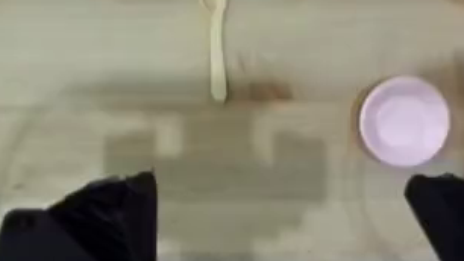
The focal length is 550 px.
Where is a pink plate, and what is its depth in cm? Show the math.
Position in the image: (402, 120)
Edges: (404, 76), (404, 166)
Size in the image = 166 - 76 = 90 px
Real size: about 7.9 cm
Depth = focal length * real size / size in the image = 550 * 7.9 / 90 = 48.3 cm
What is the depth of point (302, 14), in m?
0.496
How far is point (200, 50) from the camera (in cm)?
49.4
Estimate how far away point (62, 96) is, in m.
0.493
